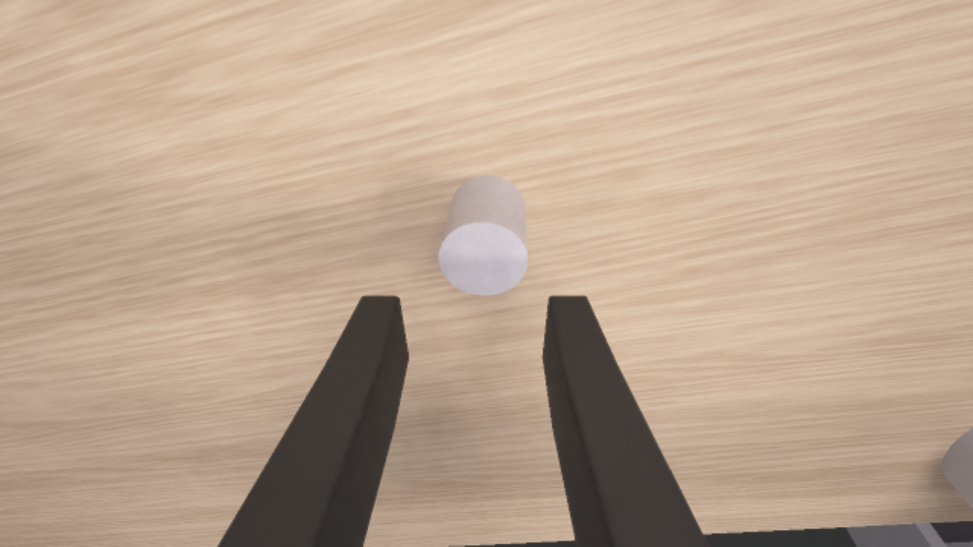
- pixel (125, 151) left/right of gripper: left
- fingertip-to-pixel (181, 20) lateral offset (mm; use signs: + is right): -70
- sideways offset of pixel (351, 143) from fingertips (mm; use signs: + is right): -34
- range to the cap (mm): 101
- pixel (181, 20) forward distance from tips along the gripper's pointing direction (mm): 44
